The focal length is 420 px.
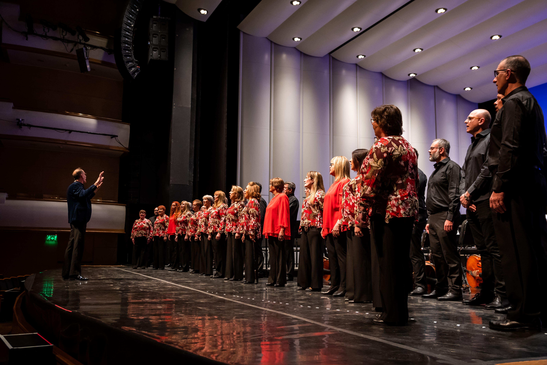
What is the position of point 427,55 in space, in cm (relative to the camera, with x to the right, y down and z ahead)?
(507, -417, 1388)

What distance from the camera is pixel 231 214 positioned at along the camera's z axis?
7.15 meters

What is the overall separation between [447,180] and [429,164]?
1140cm

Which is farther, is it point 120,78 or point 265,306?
point 120,78

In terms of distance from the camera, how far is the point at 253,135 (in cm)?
1286

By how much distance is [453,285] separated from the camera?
4.27 metres

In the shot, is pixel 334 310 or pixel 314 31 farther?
pixel 314 31

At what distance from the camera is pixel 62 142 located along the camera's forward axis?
13.4 metres

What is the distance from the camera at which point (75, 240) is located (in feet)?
20.0

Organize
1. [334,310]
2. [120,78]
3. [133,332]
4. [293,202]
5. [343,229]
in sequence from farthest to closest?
[120,78] > [293,202] > [343,229] > [334,310] > [133,332]

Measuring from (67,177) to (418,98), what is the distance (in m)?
12.9

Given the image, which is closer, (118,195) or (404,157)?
(404,157)

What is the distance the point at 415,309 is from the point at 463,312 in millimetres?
366

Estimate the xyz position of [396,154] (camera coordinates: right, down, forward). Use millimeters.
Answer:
(798, -181, 2730)

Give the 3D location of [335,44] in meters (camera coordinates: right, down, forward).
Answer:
(2.02, -4.46, 13.67)

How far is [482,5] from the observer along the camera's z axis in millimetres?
10922

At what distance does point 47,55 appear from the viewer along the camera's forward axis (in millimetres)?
13391

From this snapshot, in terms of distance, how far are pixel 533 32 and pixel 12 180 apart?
54.6 feet

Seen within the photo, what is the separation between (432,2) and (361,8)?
1.85 meters

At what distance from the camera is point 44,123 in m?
13.2

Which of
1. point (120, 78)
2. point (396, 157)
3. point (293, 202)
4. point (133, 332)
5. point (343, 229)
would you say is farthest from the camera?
point (120, 78)

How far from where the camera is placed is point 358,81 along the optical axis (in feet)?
49.3

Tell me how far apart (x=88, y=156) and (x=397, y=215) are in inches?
565
